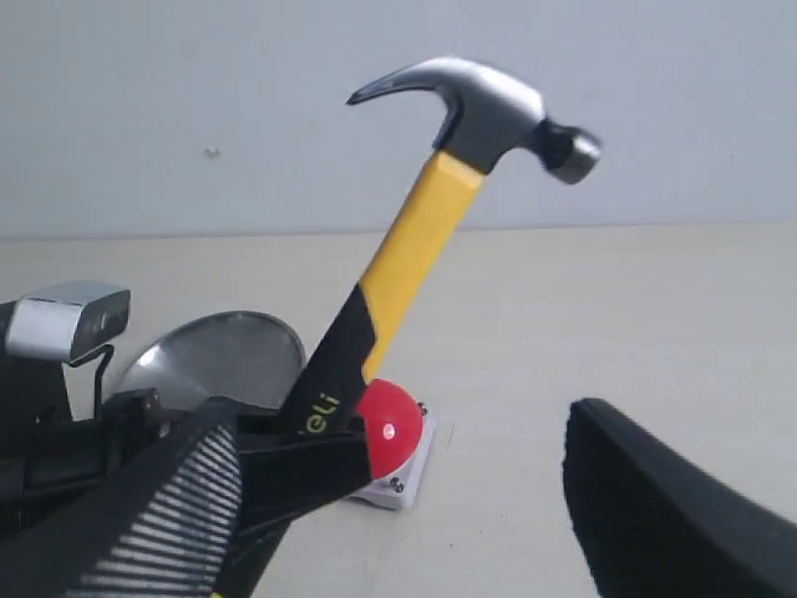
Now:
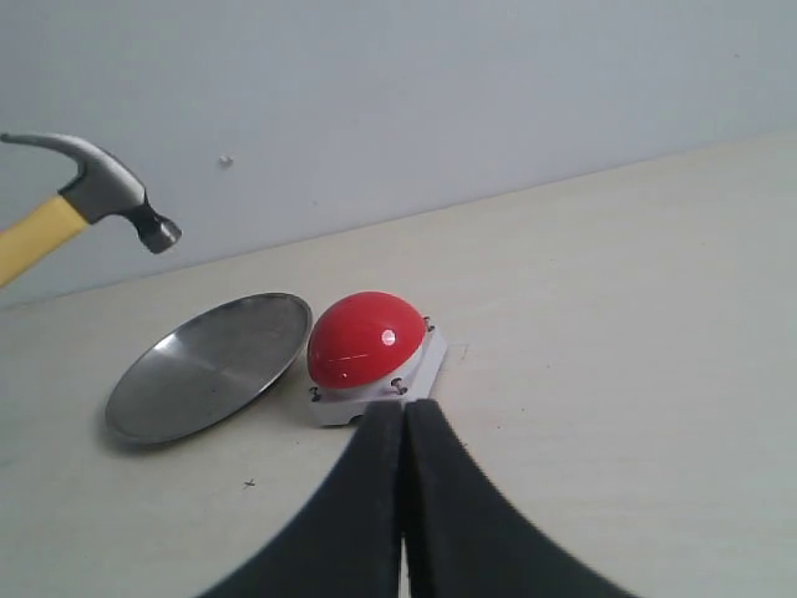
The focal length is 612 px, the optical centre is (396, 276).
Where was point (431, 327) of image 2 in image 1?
[424, 410]
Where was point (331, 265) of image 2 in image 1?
[318, 284]
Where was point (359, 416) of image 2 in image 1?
[356, 492]
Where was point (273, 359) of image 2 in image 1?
[267, 396]
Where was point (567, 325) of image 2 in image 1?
[543, 422]
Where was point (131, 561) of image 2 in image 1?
out of view
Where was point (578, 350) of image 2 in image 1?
[552, 456]
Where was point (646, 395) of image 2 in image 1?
hidden
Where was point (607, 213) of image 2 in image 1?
[585, 287]
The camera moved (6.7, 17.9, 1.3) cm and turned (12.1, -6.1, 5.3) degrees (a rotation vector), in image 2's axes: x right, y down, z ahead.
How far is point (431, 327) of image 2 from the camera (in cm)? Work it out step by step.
In image 1: (424, 410)
Lens distortion: small
Without the rotation = (424, 410) rotated by (-12.1, 6.1, -5.3) degrees = (514, 550)
Parallax in y = 550 − 327 = 223 px
Pixels from centre = 550 − 276 = 274 px
Depth = (focal length × move down − pixels from centre × move ahead) ÷ parallax = (612 × 17.9 − 274 × 1.3) ÷ 223 = (10954.8 − 356.2) ÷ 223 = 10598.6 ÷ 223 = 47.5 cm
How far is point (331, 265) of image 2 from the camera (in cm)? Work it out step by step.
In image 1: (318, 284)
Lens distortion: small
Without the rotation = (318, 284) rotated by (-12.1, 6.1, -5.3) degrees = (390, 419)
Parallax in y = 419 − 265 = 154 px
Pixels from centre = 419 − 276 = 143 px
Depth = (focal length × move down − pixels from centre × move ahead) ÷ parallax = (612 × 17.9 − 143 × 1.3) ÷ 154 = (10954.8 − 185.9) ÷ 154 = 10768.9 ÷ 154 = 69.9 cm
